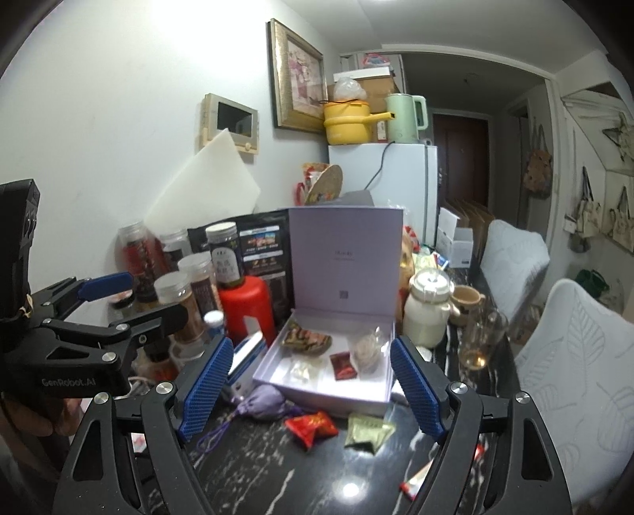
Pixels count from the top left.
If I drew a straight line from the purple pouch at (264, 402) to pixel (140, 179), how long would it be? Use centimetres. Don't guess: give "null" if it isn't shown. The direct distance between the purple pouch at (264, 402) and pixel (140, 179) works out to 48.3 centimeters.
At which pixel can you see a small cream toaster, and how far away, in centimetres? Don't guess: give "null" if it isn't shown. null
